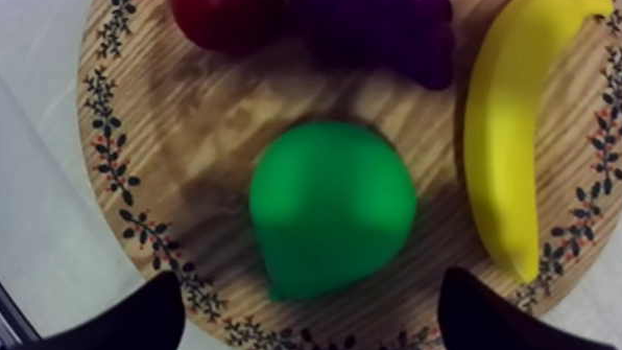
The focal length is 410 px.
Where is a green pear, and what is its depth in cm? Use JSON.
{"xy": [330, 205], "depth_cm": 13.8}
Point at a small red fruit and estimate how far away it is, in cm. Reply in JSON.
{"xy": [220, 18], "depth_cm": 15.0}
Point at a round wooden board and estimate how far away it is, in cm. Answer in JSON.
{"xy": [216, 112], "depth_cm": 19.1}
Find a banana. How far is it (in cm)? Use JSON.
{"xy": [508, 133], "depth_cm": 14.8}
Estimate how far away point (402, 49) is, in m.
0.153
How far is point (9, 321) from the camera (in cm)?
23.8
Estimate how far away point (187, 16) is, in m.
0.149
